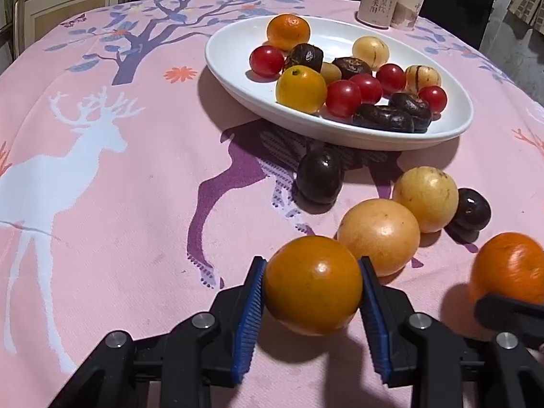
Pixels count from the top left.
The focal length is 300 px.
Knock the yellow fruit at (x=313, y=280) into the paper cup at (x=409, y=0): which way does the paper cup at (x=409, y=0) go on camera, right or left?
right
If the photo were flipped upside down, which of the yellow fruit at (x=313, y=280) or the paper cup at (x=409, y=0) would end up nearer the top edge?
the yellow fruit
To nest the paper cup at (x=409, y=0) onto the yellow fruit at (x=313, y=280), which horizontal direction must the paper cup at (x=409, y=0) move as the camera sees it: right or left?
left
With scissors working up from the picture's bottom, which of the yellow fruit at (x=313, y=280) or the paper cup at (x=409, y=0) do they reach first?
the yellow fruit
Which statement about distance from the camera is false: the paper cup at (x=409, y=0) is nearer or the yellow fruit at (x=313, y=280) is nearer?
the paper cup is nearer
